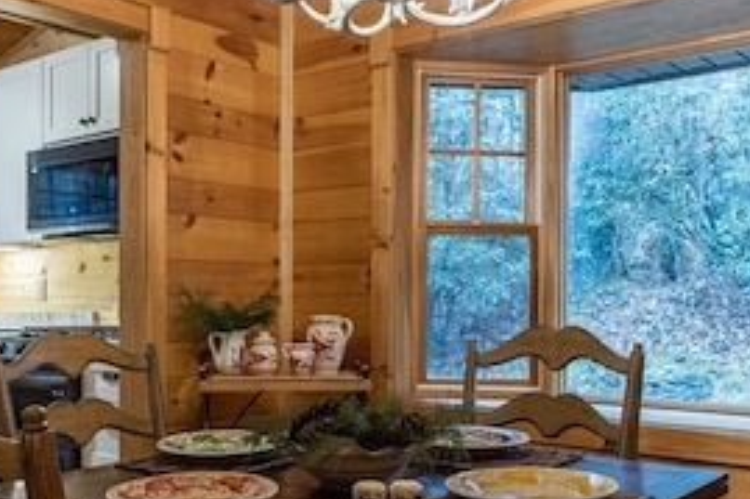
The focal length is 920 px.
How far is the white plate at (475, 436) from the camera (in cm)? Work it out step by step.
Edges: (436, 437), (530, 439)
Real size ≈ 20.4 cm
Size in the image = √((530 - 436)² + (439 - 437)²) = 94 px
Depth = focal length × real size / size in the image = 920 × 20.4 / 94 = 199.7 cm
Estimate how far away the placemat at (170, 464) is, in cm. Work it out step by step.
Edges: (117, 464), (289, 464)
Real size ≈ 35.9 cm
Size in the image = 289 - 117 = 172 px
Depth = focal length × real size / size in the image = 920 × 35.9 / 172 = 192.0 cm
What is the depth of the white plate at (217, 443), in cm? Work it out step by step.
Edges: (156, 446), (277, 443)
Real size ≈ 26.0 cm
Size in the image = √((277 - 156)² + (446 - 443)²) = 121 px
Depth = focal length × real size / size in the image = 920 × 26.0 / 121 = 197.7 cm
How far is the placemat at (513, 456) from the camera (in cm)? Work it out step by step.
Edges: (427, 460), (582, 456)
Real size ≈ 33.1 cm
Size in the image = √((582 - 427)² + (460 - 456)²) = 155 px
Depth = focal length × real size / size in the image = 920 × 33.1 / 155 = 196.5 cm
